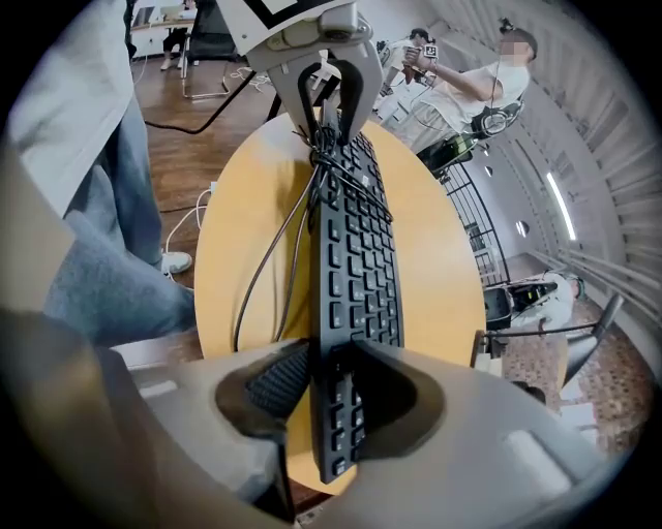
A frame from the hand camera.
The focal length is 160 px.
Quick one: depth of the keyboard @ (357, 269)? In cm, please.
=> 12.2 centimeters
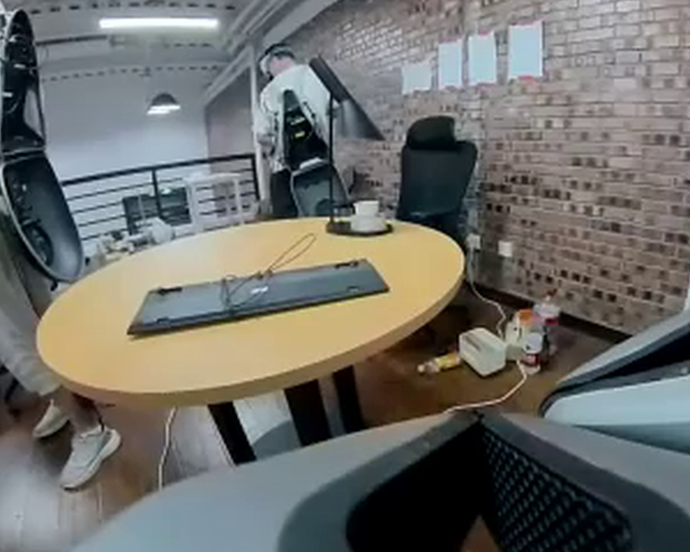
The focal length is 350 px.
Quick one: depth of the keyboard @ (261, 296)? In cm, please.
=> 62.1 centimeters
